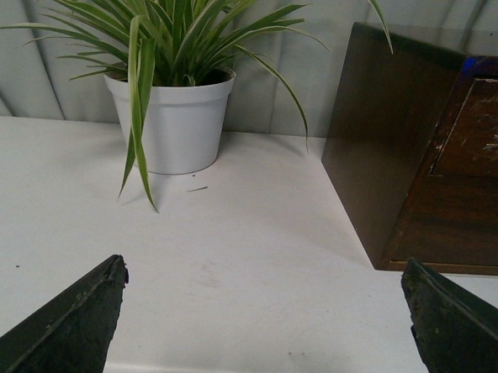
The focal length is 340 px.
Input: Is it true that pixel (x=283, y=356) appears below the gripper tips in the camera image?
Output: Yes.
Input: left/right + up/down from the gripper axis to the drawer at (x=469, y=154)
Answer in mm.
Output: It's 189 mm to the right and 34 mm down in the gripper's frame.
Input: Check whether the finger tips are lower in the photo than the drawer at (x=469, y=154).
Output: Yes.
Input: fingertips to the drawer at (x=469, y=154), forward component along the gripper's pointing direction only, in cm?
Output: Roughly 18.1 cm ahead of the tips.
